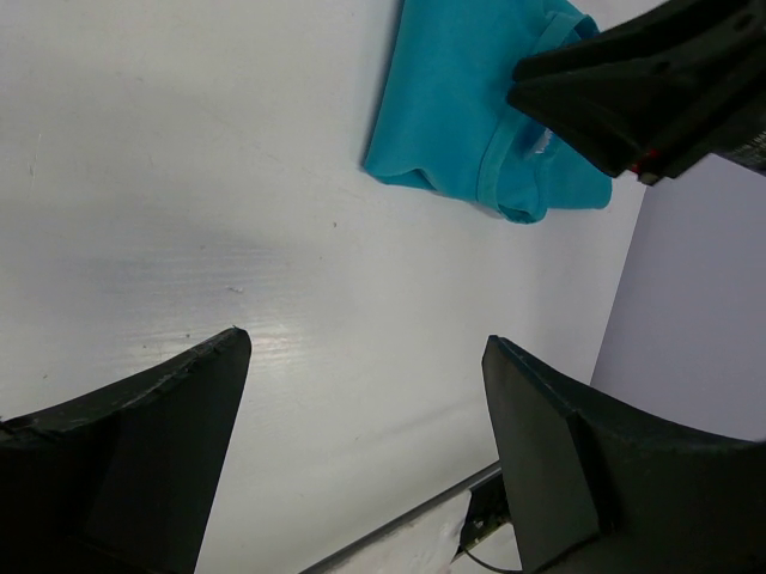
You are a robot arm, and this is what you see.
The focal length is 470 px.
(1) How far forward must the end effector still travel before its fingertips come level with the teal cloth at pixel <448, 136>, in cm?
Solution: 20.0
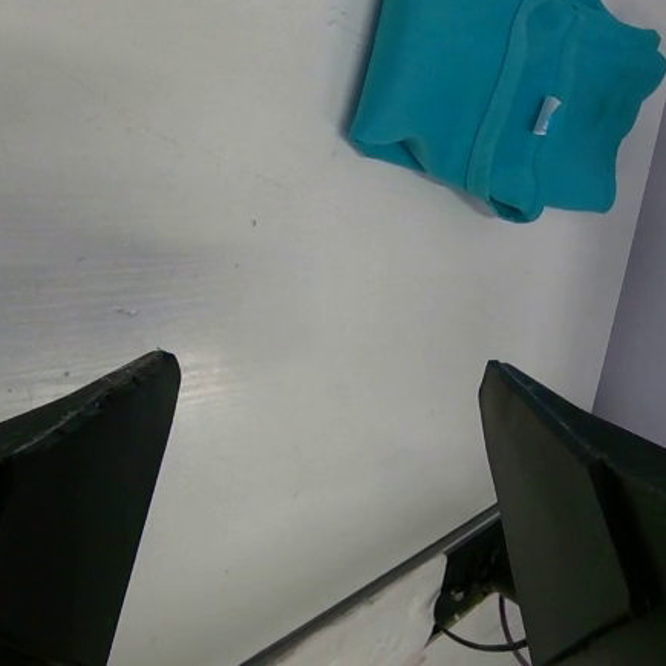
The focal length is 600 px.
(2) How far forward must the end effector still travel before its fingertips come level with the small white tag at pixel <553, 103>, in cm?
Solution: 28.3
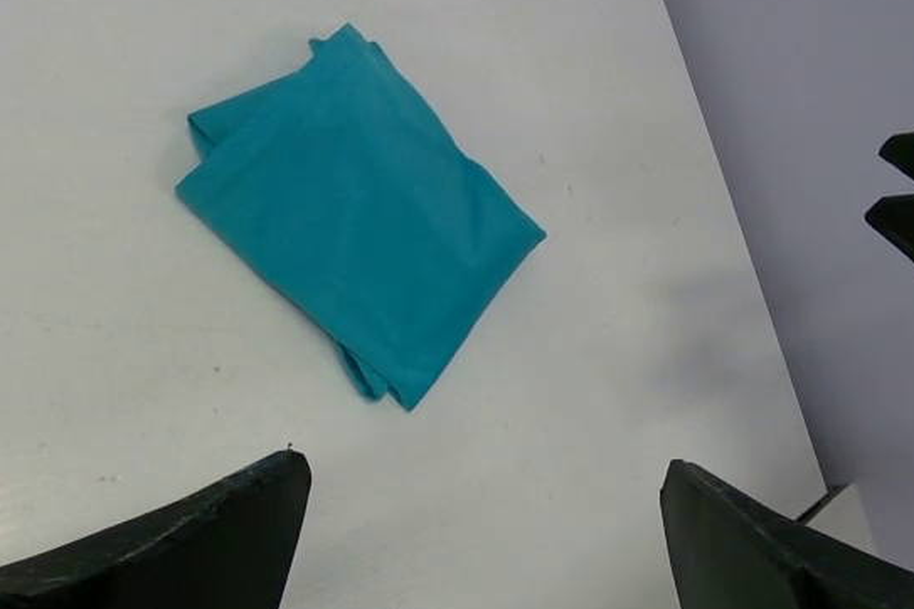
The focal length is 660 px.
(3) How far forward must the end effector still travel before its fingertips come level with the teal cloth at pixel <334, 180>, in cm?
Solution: 26.2
